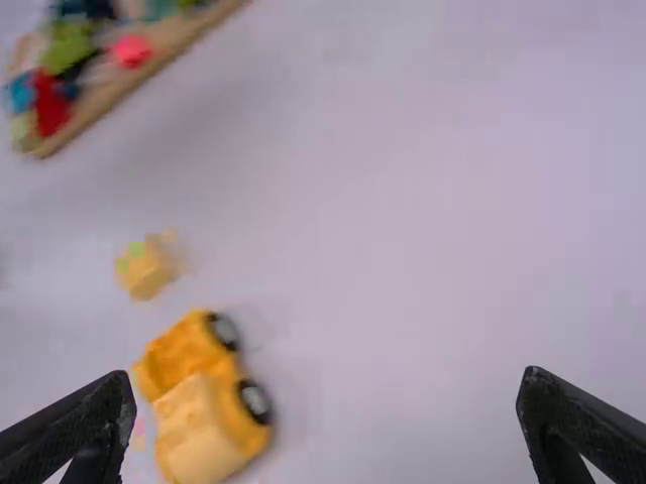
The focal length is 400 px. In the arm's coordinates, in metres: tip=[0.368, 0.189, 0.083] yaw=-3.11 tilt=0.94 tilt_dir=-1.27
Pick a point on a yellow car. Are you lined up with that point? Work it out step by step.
Yellow car: at (214, 418)
Spot straight below the gripper: (410, 411)
Gap right in the picture: about -0.091 m
Gap up in the picture: about -0.003 m
Picture right, in the arm's axes = (cos(yaw), sin(yaw)) = (cos(-3.11), sin(-3.11)) = (-1.000, -0.032)
Picture up, in the arm's axes = (-sin(yaw), cos(yaw)) = (0.032, -1.000)
Move = gap right * picture right + gap up * picture up = -0.091 * (-1.000, -0.032) + (-0.003) * (0.032, -1.000) = (0.091, 0.006) m
Target = tip + move = (0.368, 0.189) + (0.091, 0.006) = (0.459, 0.195) m
Length of the move = sqrt(0.091^2 + 0.006^2) = 0.091 m
Lined up (within 0.02 m)? 0.091 >= 0.02, so no
